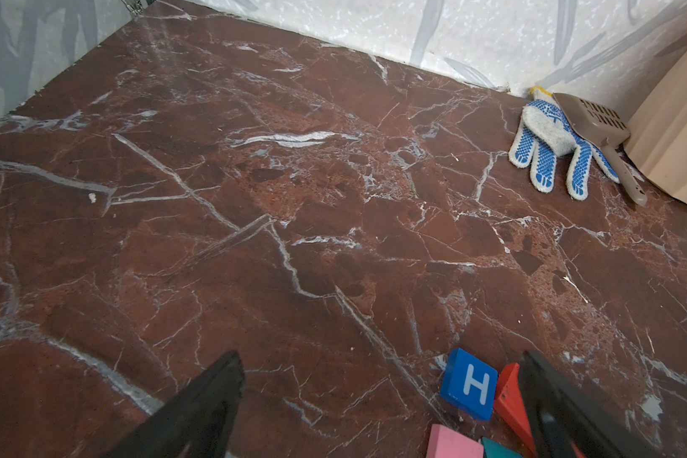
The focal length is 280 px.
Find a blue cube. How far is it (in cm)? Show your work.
Pixel: (470, 378)
Edges: (457, 406), (484, 363)
Span in the image = √((484 - 457)² + (406 - 363)²) = 51 px
True span ≈ 3.2 cm
Depth = focal length · true span / span in the image = 280 · 3.2 / 51 = 17.6 cm
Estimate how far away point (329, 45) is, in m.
0.395
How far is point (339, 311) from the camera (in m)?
0.208
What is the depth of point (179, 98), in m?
0.283
